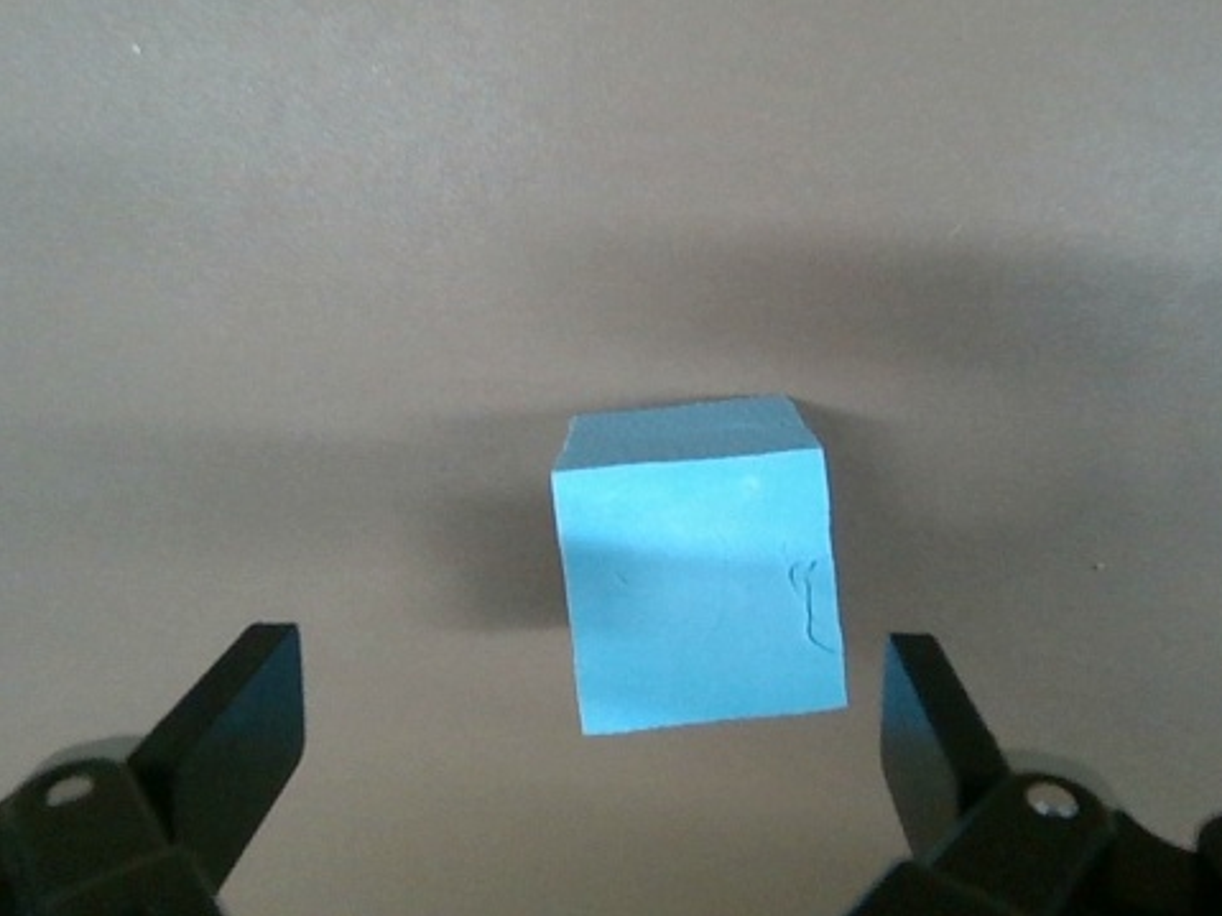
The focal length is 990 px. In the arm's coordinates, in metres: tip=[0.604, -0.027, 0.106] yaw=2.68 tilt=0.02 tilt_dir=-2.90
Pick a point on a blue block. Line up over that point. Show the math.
Blue block: pixel (690, 503)
Spot straight below the gripper: (604, 596)
Offset right in the picture: about 0.018 m
Offset up in the picture: about 0.019 m
Picture right, in the arm's axes = (cos(yaw), sin(yaw)) = (cos(2.68), sin(2.68)) = (-0.895, 0.445)
Picture up, in the arm's axes = (-sin(yaw), cos(yaw)) = (-0.445, -0.895)
Move = offset right * picture right + offset up * picture up = 0.018 * (-0.895, 0.445) + 0.019 * (-0.445, -0.895) = (-0.025, -0.009) m
Goal = tip + move = (0.604, -0.027) + (-0.025, -0.009) = (0.579, -0.036) m
Distance to move = sqrt((-0.025)^2 + (-0.009)^2) = 0.027 m
Lined up to begin with (within 0.02 m)? 0.027 >= 0.02, so no
